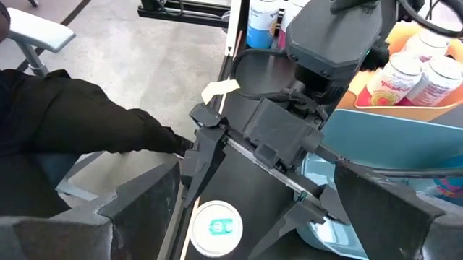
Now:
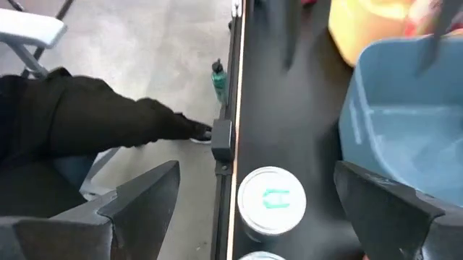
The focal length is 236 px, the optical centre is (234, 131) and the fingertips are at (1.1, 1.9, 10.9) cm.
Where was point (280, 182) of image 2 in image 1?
[226, 214]
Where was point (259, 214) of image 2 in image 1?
[204, 239]
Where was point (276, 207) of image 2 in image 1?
[218, 235]
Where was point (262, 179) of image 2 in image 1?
[213, 210]
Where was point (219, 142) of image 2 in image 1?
[187, 171]
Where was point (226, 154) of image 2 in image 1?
[189, 182]
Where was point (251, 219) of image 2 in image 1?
[197, 243]
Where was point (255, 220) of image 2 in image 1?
[200, 244]
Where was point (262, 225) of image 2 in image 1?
[203, 248]
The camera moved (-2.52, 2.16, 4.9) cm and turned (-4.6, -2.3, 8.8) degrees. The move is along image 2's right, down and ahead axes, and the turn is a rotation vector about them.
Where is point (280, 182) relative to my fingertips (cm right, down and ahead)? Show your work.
In image 1: (226, 214)
Lens distortion: small
With the camera's turn undone = (226, 214) rotated by (4.6, 2.3, -8.8) degrees = (247, 193)
Disparity in x = 247 - 280 = -33 px
Pixels from centre = 247 - 234 = 13 px
Depth = (focal length * move right - pixels from centre * move ahead) / disparity = (236 * (-2.52) - 13 * 4.9) / (-33) = (-594.72 - 63.7) / (-33) = -658.42 / (-33) = 20.0 cm
Right of the camera = (x - centre x) * depth / focal length = (280 - 234) * 20.0 / 236 = 3.9 cm
Down from the camera = (y - centre y) * depth / focal length = (182 - 131) * 20.0 / 236 = 4.3 cm
From the fingertips = (right, down, depth) - fingertips = (3.9, 4.3, 20.0) - (1.1, 1.9, 10.9) = (2.8, 2.4, 9.1) cm
Would the fingertips close on that exact spot? no
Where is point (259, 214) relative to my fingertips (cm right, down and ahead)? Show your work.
In image 1: (204, 239)
Lens distortion: small
With the camera's turn undone = (204, 239) rotated by (4.6, 2.3, -8.8) degrees = (229, 219)
Disparity in x = 229 - 259 = -30 px
Pixels from centre = 229 - 234 = -5 px
Depth = (focal length * move right - pixels from centre * move ahead) / disparity = (236 * (-2.52) - (-5) * 4.9) / (-30) = (-594.72 - (-24.5)) / (-30) = -570.22 / (-30) = 19.0 cm
Right of the camera = (x - centre x) * depth / focal length = (259 - 234) * 19.0 / 236 = 2.0 cm
Down from the camera = (y - centre y) * depth / focal length = (214 - 131) * 19.0 / 236 = 6.7 cm
From the fingertips = (right, down, depth) - fingertips = (2.0, 6.7, 19.0) - (1.1, 1.9, 10.9) = (0.9, 4.8, 8.1) cm
Would the fingertips close on that exact spot? no
